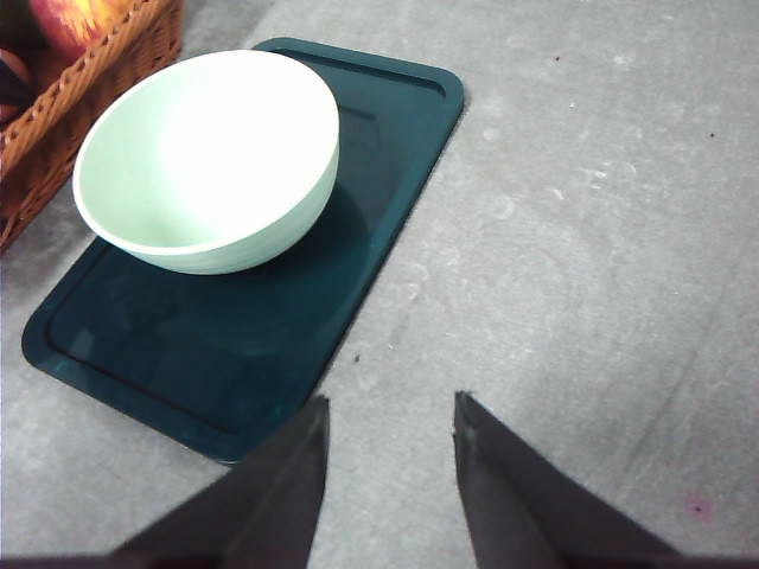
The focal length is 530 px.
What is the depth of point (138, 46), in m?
0.349
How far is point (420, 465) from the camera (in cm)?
23.8
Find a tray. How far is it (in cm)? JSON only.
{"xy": [211, 360], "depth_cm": 27.2}
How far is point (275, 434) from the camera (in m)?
0.104
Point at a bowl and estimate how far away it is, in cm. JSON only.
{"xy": [206, 171], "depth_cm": 31.4}
